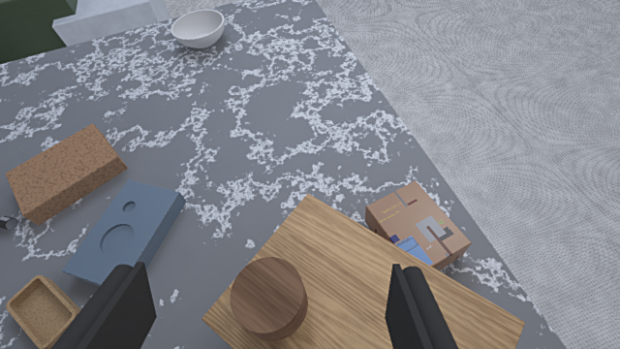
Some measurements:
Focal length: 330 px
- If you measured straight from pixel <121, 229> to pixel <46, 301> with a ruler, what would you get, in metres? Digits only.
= 0.096
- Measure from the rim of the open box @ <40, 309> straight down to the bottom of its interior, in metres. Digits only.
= 0.011
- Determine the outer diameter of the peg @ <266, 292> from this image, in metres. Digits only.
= 0.049
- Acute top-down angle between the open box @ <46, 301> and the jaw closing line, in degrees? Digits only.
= 34
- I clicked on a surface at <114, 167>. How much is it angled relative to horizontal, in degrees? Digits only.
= 90
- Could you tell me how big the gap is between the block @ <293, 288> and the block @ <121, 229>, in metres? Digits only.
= 0.116
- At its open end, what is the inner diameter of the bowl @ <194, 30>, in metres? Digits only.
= 0.085
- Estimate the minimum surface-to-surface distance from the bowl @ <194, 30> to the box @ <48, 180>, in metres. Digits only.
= 0.193
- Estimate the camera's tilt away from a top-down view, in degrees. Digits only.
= 36
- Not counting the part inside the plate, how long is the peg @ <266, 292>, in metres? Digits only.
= 0.029
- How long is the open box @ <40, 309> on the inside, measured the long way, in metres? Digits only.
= 0.067
